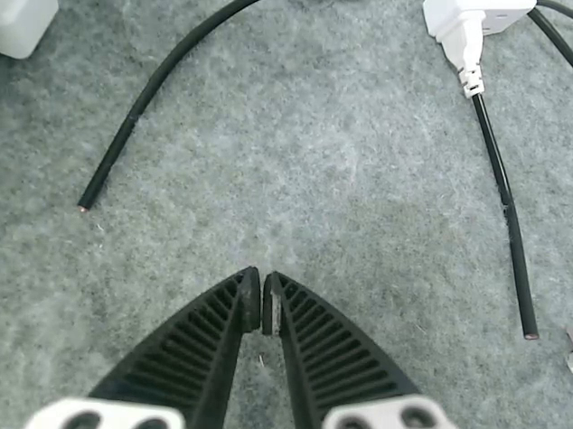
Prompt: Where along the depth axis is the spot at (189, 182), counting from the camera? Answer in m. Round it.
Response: 0.16m

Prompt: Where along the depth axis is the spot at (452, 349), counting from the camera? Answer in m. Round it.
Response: 0.17m

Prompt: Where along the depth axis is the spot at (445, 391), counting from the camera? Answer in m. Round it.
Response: 0.17m

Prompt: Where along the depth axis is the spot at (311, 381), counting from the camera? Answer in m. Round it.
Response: 0.09m

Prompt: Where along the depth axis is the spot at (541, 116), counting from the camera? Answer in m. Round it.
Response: 0.23m

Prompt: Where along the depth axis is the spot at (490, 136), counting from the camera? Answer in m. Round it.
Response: 0.21m

